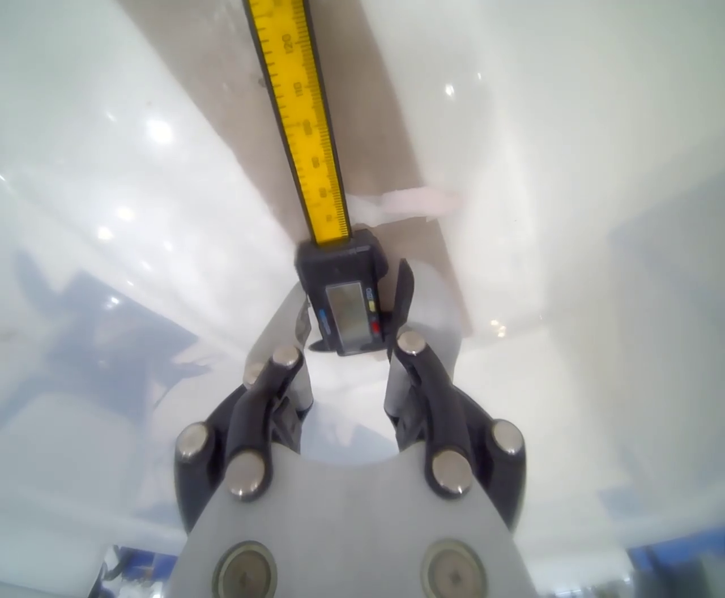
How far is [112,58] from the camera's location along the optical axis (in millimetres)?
76

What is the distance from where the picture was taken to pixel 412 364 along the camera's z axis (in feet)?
0.266

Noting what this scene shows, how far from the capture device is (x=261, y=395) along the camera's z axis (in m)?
0.075

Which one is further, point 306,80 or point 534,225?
point 534,225

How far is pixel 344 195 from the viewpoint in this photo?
0.097 m

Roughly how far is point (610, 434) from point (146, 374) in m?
0.432

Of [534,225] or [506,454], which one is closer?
[506,454]

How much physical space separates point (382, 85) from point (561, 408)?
273 mm

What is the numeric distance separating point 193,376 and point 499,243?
0.696 feet

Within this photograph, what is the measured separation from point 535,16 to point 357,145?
62 mm

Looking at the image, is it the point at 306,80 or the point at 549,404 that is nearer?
the point at 306,80

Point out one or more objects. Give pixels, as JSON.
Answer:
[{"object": "clear bin", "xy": [537, 170]}]

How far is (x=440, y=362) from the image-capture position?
84 millimetres

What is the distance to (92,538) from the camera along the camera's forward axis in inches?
10.74

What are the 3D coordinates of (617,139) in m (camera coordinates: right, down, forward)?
(0.093, -0.054, 0.090)

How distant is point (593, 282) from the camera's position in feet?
0.429

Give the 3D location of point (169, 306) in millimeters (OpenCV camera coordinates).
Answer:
(-103, 9, 146)

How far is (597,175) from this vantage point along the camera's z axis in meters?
0.098
